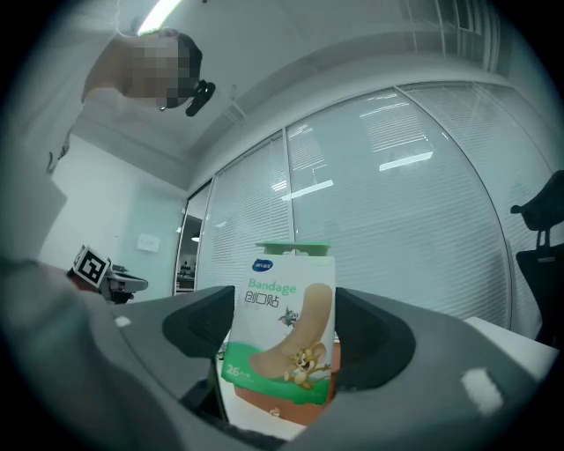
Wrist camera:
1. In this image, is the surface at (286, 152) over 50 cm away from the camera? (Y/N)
Y.
